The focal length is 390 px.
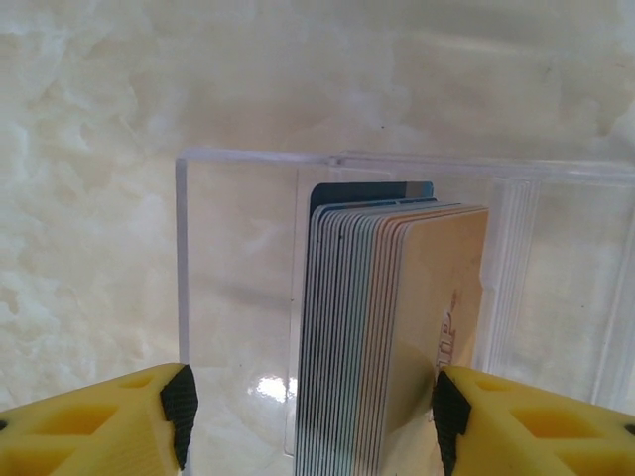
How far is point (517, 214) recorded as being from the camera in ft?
0.417

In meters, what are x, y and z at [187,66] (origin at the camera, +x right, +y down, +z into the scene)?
(-0.046, -0.065, 0.145)

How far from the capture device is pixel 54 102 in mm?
162

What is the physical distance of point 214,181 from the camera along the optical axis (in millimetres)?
151

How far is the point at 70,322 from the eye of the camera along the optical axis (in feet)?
0.597

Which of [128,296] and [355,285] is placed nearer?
[355,285]

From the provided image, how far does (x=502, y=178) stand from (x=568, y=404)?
7.7cm

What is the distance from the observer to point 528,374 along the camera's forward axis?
13.6 centimetres

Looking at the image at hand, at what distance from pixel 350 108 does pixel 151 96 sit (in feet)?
0.257

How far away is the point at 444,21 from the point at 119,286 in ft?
0.532

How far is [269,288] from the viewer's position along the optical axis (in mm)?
154

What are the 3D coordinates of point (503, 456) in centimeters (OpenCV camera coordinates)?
(3.1, 3.4, 6.1)

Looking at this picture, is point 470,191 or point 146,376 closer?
point 146,376

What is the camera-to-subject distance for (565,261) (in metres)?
0.126

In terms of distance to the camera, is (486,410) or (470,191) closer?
(486,410)

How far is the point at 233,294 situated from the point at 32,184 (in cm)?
10.5

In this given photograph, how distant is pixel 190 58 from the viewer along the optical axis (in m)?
0.144

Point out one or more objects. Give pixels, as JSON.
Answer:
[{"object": "clear plastic box", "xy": [238, 248]}]
